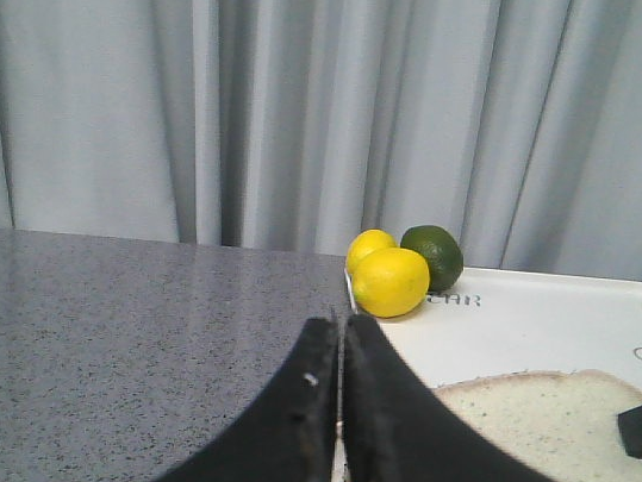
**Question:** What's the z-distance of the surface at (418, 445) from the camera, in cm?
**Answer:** 7.0cm

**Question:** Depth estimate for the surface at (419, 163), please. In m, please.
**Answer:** 0.711m

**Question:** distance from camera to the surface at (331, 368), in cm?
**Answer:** 9.9cm

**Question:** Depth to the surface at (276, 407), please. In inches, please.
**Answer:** 3.2in

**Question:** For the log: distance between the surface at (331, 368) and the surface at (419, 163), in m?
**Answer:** 0.634m

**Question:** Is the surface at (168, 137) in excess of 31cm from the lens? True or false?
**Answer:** true

